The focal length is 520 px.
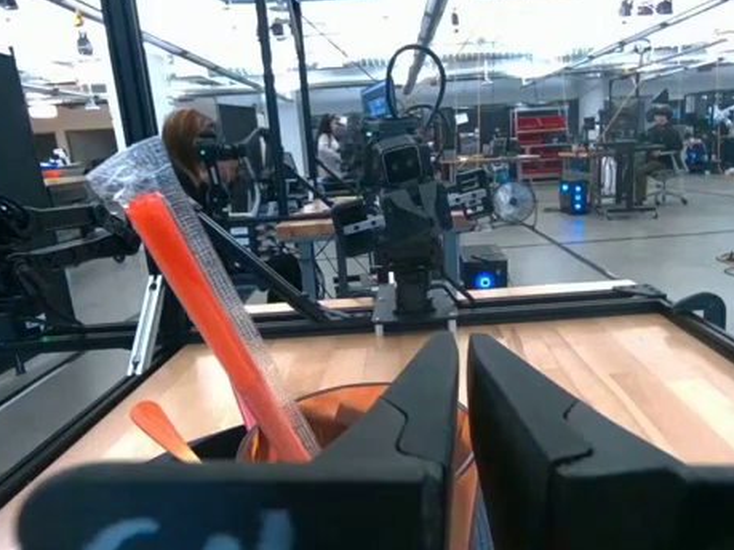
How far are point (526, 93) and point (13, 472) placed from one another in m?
5.199

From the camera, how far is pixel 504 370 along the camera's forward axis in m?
0.082

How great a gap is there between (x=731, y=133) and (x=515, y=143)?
2188 mm

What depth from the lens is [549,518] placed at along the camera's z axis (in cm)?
5.9

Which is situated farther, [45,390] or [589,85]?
[589,85]

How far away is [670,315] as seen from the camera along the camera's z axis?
728mm

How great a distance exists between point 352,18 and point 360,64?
0.379 meters

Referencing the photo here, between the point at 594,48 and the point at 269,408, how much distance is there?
5520 mm

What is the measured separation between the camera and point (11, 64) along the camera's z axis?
9.798 feet

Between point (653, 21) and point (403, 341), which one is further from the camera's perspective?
point (653, 21)

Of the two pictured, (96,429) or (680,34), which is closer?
(96,429)

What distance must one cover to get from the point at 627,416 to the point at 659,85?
5.496 metres

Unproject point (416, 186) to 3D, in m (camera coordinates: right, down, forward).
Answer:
(0.065, -0.113, 0.654)

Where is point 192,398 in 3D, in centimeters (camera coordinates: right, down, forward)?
(-21.0, 15.1, 64.9)

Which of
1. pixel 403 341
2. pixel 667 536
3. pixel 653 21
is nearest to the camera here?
pixel 667 536

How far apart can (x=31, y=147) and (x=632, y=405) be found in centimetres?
349.2

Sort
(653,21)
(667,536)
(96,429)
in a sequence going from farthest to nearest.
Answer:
(653,21)
(96,429)
(667,536)

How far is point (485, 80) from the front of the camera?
485.4 cm

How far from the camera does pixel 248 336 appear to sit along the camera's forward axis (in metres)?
0.132

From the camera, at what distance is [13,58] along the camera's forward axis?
3.006 m

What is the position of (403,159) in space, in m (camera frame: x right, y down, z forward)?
(0.049, -0.150, 0.662)

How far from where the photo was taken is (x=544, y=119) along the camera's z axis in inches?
195.29

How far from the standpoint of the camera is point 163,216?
10.6 cm
